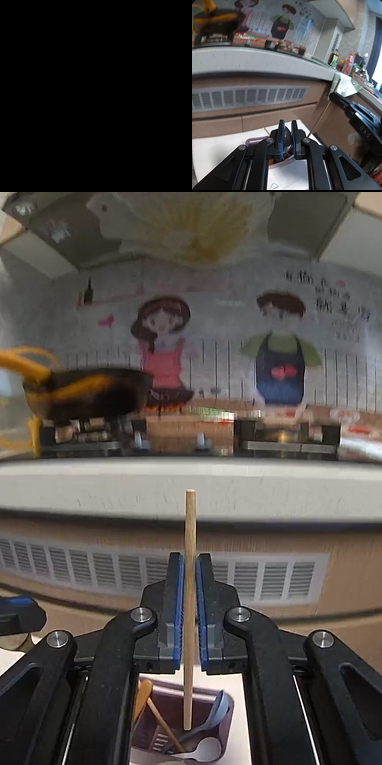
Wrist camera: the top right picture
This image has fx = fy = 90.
> How far does the spot at pixel (260, 145) lie from the point of view of this shot? Give it in inches. Answer in JSON.
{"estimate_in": 2.7}
> Could you estimate how far the spot at pixel (254, 82) is from the camera? Give it in inches. Answer in JSON.
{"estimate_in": 10.0}
> what depth is the spot at pixel (275, 97) at
Give it in inches. Answer in JSON.
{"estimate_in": 13.0}
> Check whether the spot at pixel (337, 127) lies at a greater depth than the spot at pixel (258, 65). Answer in JSON.
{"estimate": true}
> From where this photo was taken, how far away is the spot at pixel (317, 28)? Give it in inches. Answer in JSON.
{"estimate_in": 32.7}
> What depth does the camera see the spot at pixel (342, 121) at? Give it in inches. Answer in JSON.
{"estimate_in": 30.0}
> How distant is the spot at pixel (342, 121) from the spot at pixel (260, 145)? Give it in inches. Answer in JSON.
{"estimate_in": 36.9}
> Any idea how far the spot at pixel (337, 127) is from the spot at pixel (275, 97)? Give it in inches. Answer in JSON.
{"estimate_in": 32.4}
